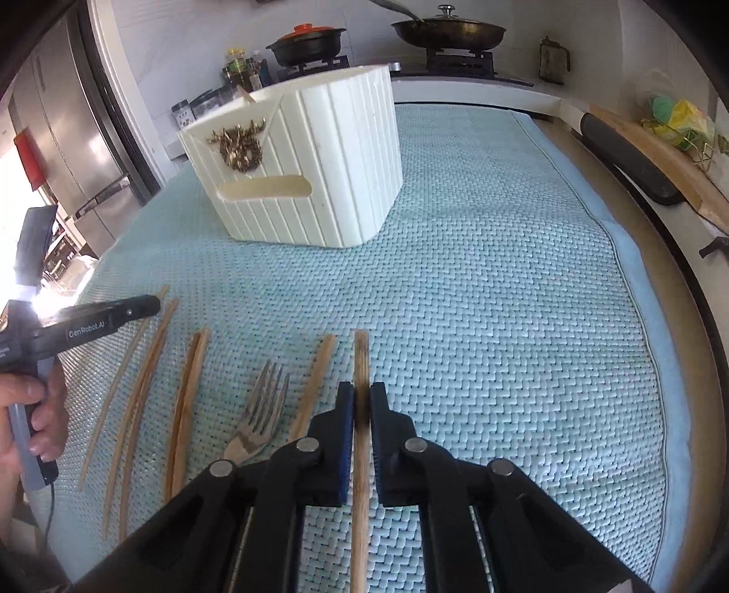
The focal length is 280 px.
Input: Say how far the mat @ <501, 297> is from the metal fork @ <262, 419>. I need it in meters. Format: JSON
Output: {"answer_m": 0.163}
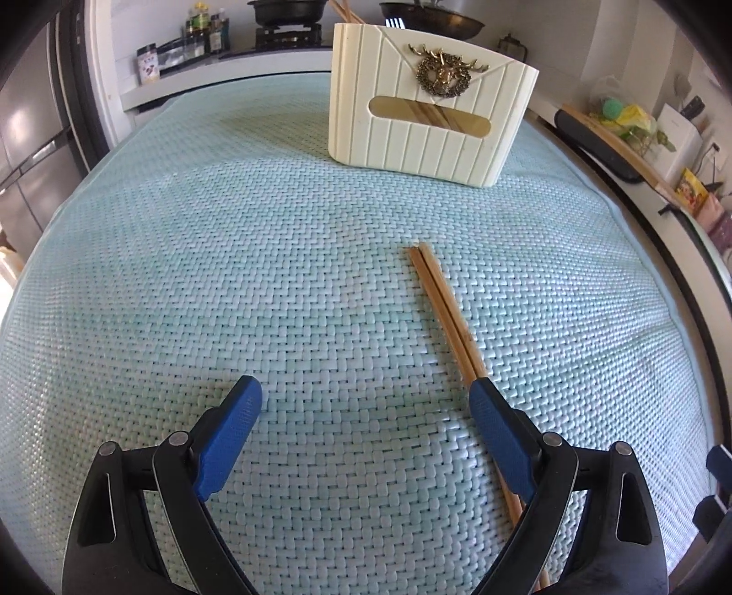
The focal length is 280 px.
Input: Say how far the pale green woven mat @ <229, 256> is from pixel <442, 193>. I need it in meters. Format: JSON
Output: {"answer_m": 0.169}
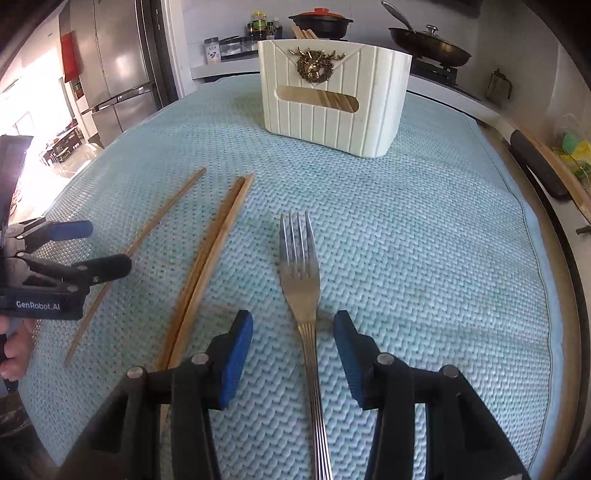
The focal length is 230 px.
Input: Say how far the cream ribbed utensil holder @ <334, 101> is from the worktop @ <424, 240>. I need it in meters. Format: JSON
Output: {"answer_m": 0.155}
